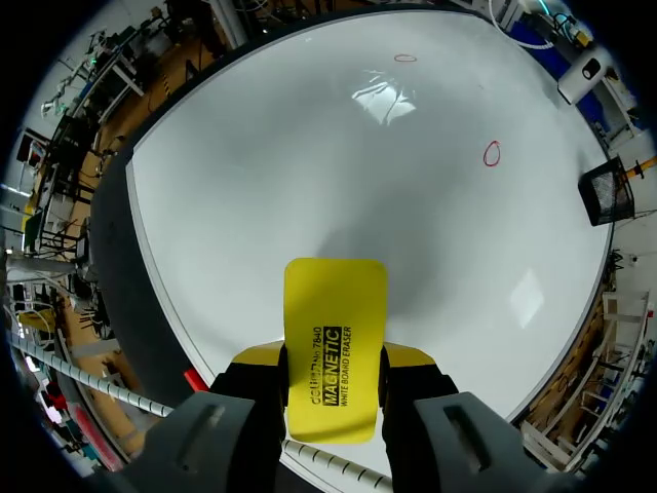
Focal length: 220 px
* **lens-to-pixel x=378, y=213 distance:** 16 centimetres
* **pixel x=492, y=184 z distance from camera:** 16 centimetres
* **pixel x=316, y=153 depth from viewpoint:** 17 centimetres
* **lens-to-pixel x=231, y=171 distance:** 17 centimetres
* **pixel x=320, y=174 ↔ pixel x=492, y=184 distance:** 16 centimetres
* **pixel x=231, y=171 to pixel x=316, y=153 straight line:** 8 centimetres
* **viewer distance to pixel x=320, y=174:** 17 centimetres
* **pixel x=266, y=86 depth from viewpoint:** 18 centimetres
